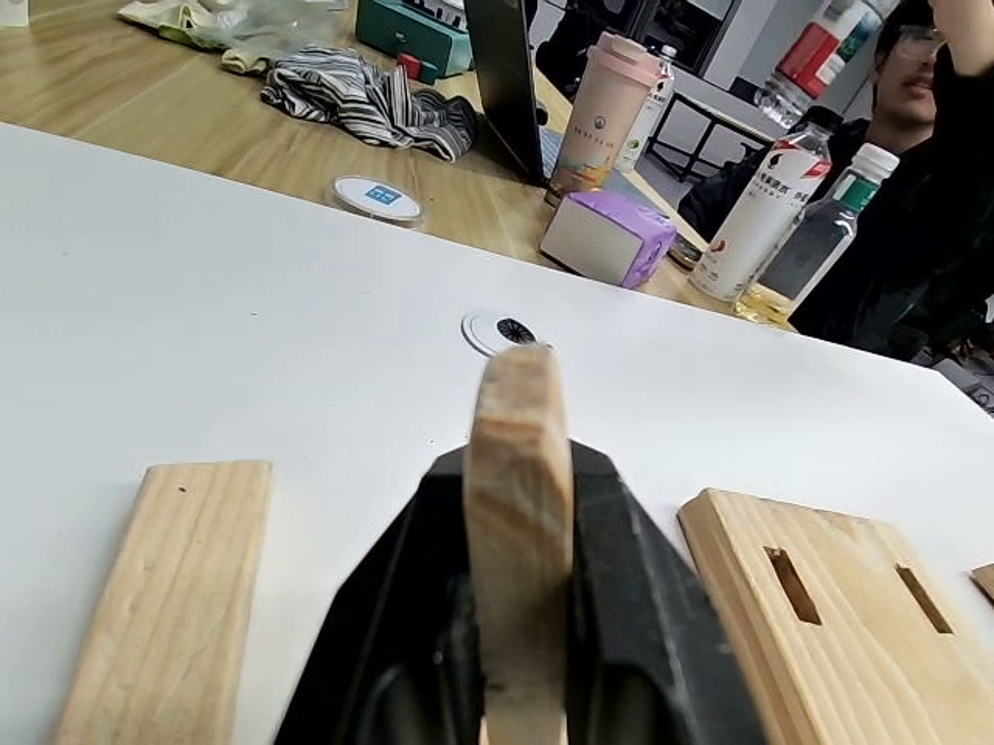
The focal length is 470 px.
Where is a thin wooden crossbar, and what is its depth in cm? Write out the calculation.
Pixel: (521, 421)
Endpoints: (468, 544), (572, 544)
Apparent size = 572 − 468 = 104 px
Physical size ≈ 1.3 cm
Distance from the camera = focal length × physical size ÷ apparent size = 470 × 1.3 ÷ 104 = 5.9 cm
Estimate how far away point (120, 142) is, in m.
0.35
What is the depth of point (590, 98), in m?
0.57
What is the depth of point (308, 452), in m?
0.20
